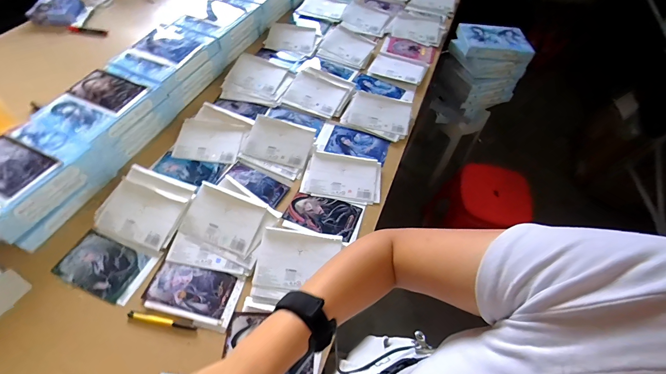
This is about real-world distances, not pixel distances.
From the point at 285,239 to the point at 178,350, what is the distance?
0.939 feet

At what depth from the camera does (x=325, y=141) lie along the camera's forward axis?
896 mm

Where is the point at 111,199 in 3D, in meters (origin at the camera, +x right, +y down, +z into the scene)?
(-0.519, 0.030, 0.723)

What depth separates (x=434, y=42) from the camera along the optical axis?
3.892ft

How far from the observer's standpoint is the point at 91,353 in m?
0.577

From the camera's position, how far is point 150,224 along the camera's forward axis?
70.7 cm

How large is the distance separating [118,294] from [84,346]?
0.100 metres

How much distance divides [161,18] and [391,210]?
57.29 inches

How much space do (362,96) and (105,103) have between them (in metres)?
0.689

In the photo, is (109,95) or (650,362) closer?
(650,362)

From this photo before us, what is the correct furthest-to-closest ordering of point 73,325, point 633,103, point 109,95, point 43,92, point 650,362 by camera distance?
point 633,103
point 43,92
point 109,95
point 73,325
point 650,362

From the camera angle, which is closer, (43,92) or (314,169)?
(314,169)

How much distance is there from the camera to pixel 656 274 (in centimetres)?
16.2

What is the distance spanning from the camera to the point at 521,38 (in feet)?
3.901

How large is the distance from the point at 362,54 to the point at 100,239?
38.24 inches

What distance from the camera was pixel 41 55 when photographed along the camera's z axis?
1025mm

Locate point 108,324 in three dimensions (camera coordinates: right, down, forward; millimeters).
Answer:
(-439, 269, 604)

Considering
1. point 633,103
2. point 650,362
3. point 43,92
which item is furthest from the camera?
point 633,103

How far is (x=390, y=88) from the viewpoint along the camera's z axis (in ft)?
3.379

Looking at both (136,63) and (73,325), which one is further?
(136,63)

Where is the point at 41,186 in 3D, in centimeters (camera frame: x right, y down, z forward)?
(-60.2, -0.1, 63.8)

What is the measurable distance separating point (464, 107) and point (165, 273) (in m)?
1.240

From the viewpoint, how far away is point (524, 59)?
116.6 centimetres
